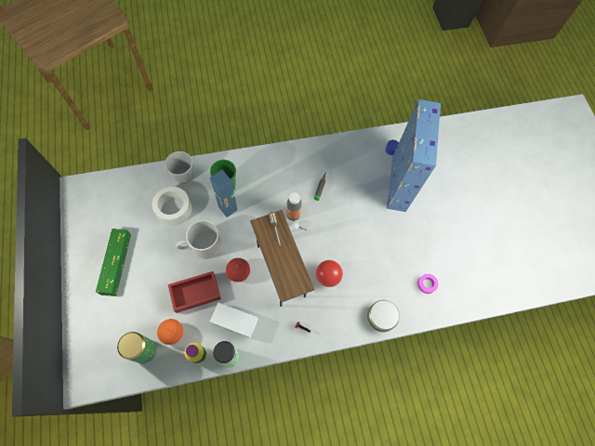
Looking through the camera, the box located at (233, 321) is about 1.21m away.
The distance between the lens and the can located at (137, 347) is 1.09m.
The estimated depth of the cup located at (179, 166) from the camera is 1.41m.
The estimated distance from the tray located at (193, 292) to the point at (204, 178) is 0.36m.
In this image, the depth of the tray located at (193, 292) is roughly 1.27m.
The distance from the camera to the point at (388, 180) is 1.43m.
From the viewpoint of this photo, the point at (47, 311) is 1.16m away.
